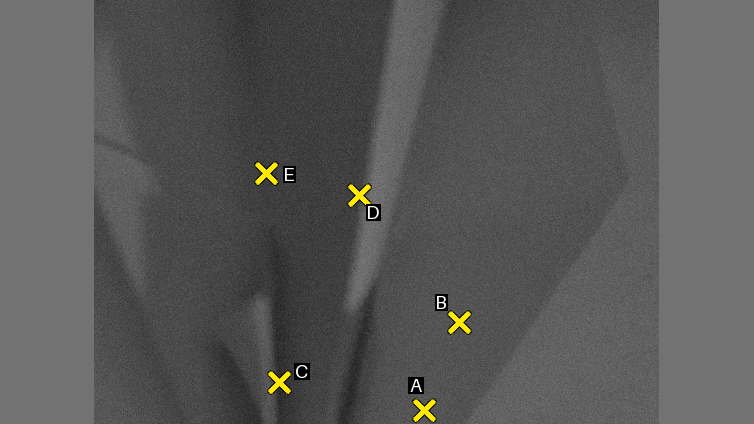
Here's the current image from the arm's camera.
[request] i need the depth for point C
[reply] The depth of point C is 17.0 cm.
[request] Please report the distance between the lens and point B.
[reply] Point B lies at roughly 20.0 cm from the camera.
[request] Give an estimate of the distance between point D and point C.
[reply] The distance of point D from point C is about 4.3 cm.
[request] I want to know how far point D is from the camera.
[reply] The estimated depth of point D from the camera is 16.3 cm.
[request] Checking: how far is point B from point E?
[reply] Taking depth into account, point B and point E are 6.0 cm apart.
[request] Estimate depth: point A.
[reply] The distance from the camera to point A is 19.9 cm.
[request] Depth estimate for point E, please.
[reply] The range from the camera to point E is 17.9 cm.
